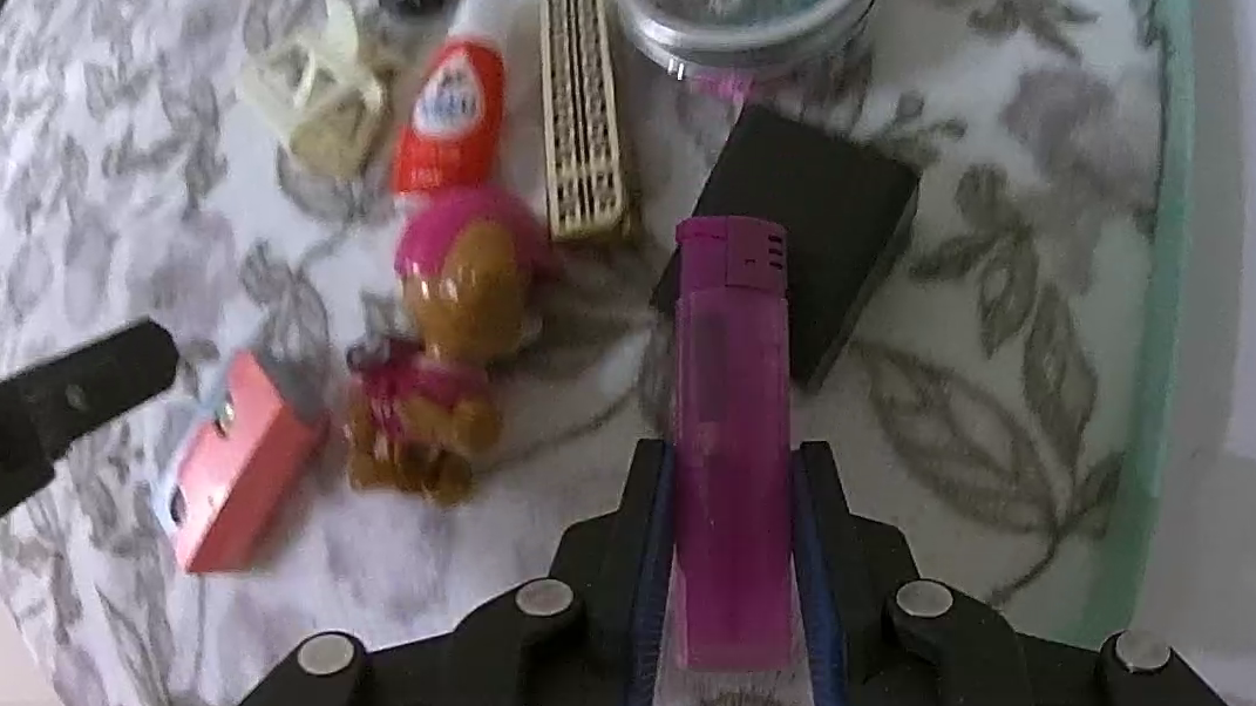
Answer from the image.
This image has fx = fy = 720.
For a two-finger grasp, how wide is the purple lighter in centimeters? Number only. 1.8
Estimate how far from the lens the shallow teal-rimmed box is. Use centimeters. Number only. 12.3
